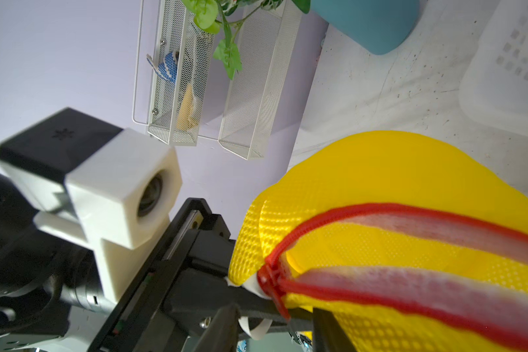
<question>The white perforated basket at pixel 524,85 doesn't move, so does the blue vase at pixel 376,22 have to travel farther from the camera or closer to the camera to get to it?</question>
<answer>closer</answer>
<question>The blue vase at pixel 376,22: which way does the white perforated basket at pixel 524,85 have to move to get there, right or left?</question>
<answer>left</answer>
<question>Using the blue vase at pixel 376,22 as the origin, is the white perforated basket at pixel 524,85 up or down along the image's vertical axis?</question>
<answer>down</answer>
